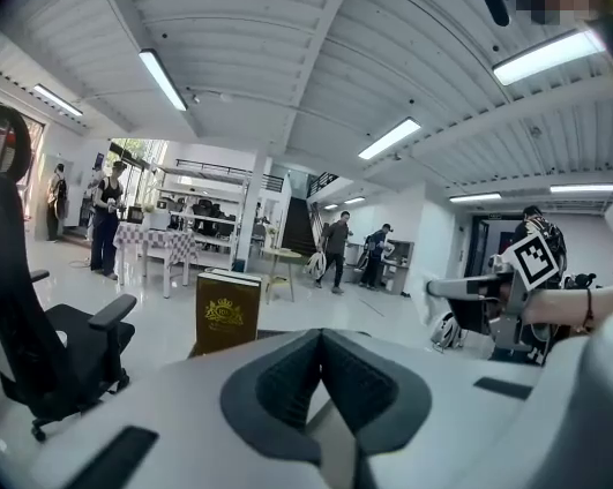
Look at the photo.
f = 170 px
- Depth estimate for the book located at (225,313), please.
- The depth is 390 mm.
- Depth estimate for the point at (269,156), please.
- The depth is 3570 mm.
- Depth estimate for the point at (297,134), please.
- The depth is 2923 mm.
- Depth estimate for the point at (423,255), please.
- The depth is 3525 mm.
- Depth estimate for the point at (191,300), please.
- The depth is 1844 mm.
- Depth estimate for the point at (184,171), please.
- The depth is 2844 mm.
